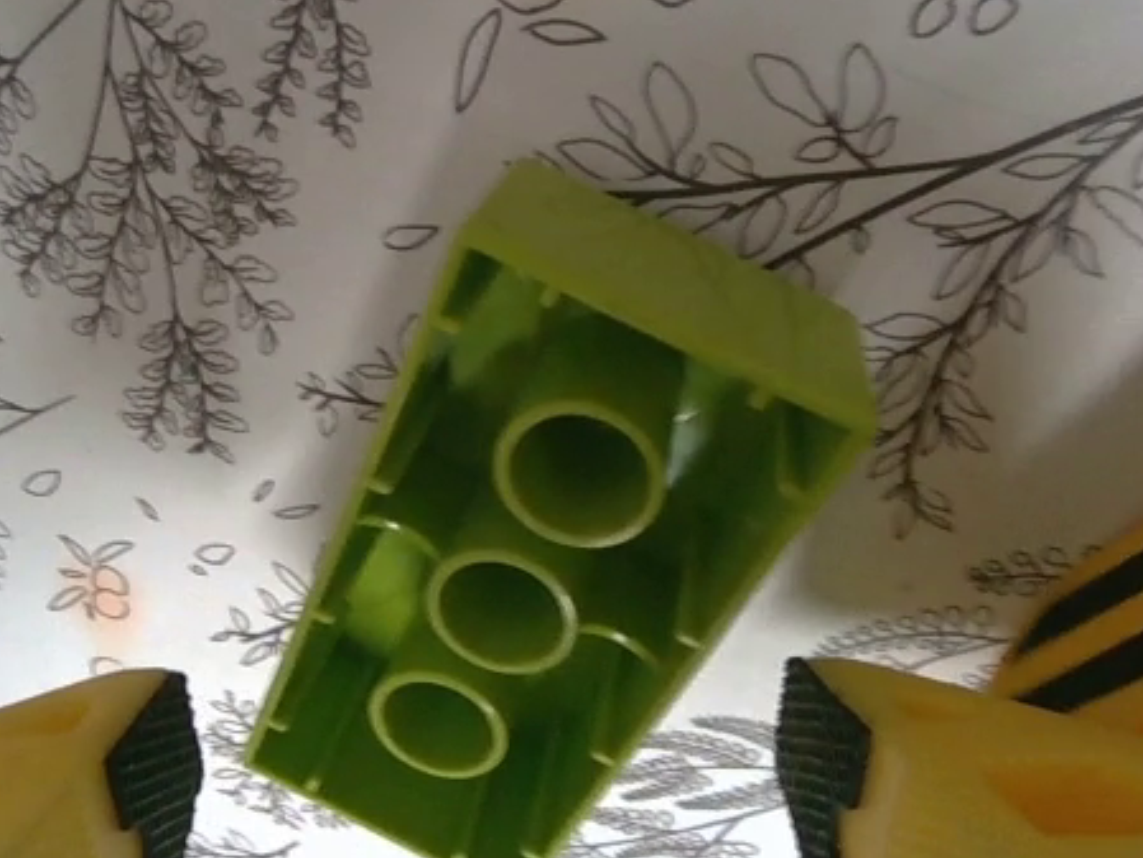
In this picture, how far from the camera is the lime green lego? Answer in a sentence.
In camera coordinates, the lime green lego has a depth of 7.3cm.
Check whether the width of the lime green lego is under 6cm. Yes or no?
yes
